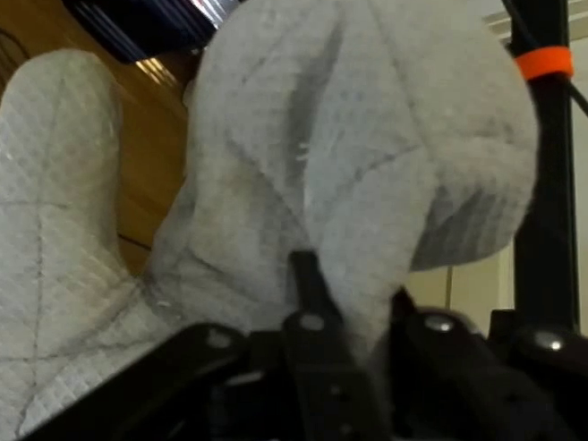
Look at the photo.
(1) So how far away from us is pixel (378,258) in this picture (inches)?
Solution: 5.6 inches
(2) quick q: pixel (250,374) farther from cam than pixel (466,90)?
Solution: no
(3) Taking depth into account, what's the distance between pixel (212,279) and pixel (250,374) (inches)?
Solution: 2.1 inches
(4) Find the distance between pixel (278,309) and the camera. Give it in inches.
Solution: 6.4 inches
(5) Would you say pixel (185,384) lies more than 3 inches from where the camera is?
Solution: yes
